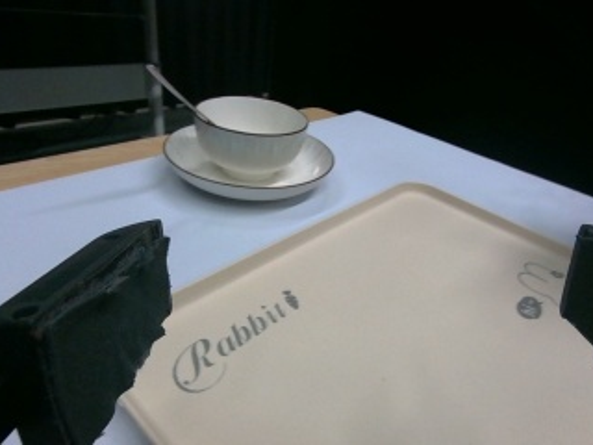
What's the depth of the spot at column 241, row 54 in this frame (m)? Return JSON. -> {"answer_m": 2.582}
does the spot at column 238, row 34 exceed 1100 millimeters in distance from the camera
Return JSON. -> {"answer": true}
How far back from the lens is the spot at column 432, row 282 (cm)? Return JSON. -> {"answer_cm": 32.5}
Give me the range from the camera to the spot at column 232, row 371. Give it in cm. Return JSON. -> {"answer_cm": 23.5}
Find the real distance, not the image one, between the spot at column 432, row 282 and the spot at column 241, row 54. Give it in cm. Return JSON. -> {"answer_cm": 255.8}
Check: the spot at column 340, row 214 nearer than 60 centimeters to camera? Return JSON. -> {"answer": true}
